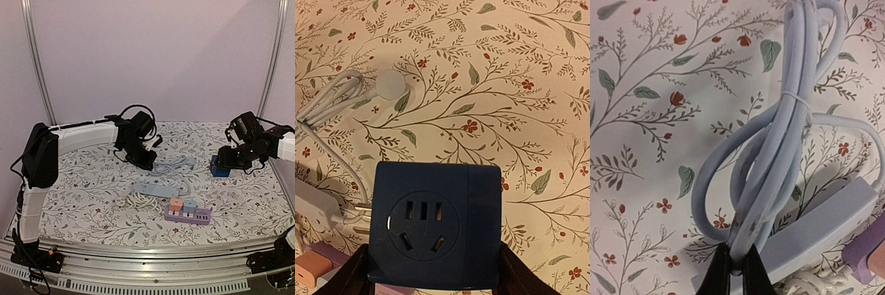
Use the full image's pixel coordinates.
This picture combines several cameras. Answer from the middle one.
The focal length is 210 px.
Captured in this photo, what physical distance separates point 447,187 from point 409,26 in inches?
10.75

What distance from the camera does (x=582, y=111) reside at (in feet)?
0.735

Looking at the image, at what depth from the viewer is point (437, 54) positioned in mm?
260

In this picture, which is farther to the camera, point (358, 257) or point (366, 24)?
point (366, 24)

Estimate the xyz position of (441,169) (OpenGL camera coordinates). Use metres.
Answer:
(0.000, -0.010, -0.093)

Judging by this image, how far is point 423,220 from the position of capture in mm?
86

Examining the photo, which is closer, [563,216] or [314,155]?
[563,216]

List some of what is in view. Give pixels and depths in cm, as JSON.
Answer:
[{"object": "cube", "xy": [423, 203], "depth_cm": 8.9}]

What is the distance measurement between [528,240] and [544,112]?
0.153 meters

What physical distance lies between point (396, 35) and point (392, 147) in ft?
0.545

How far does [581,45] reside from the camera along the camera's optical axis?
233 mm

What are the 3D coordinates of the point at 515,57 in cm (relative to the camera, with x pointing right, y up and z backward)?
(9.6, 11.5, -24.4)

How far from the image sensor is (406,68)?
0.264 metres

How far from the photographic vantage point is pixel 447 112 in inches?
9.78

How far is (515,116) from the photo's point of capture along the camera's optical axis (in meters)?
0.236

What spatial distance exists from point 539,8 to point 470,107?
0.660ft

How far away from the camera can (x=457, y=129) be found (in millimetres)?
245

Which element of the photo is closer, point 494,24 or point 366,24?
point 494,24
